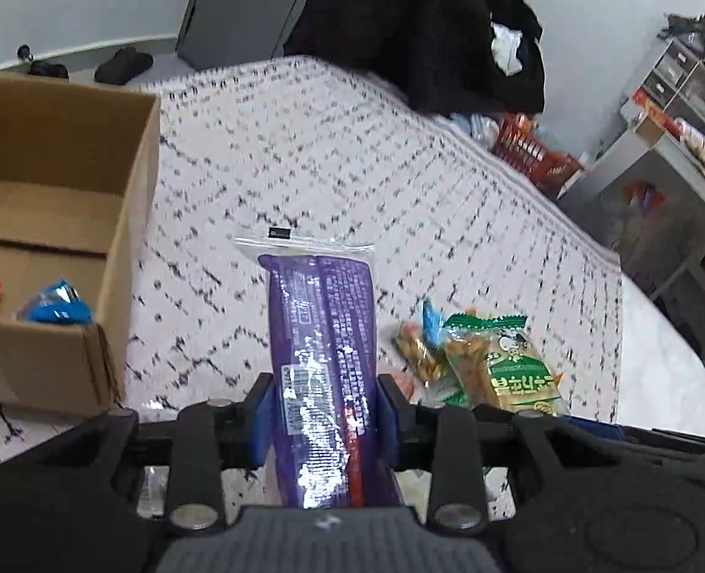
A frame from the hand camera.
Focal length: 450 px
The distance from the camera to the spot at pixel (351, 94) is 62 centimeters.
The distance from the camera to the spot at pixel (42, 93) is 24 centimeters.
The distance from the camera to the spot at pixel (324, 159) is 48 centimeters.
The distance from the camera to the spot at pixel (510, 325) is 21 centimeters.
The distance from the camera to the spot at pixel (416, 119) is 66 centimeters.
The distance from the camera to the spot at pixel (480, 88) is 75 centimeters.
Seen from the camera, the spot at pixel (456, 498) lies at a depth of 7 centimeters.
